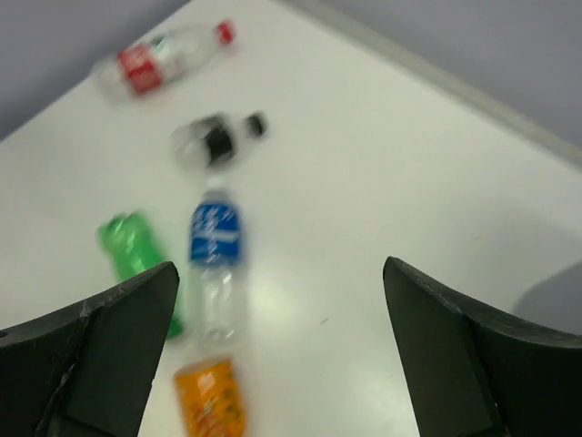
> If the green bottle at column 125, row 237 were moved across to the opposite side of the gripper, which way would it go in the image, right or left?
Right.
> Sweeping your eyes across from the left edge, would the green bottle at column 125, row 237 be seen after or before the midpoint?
Before.
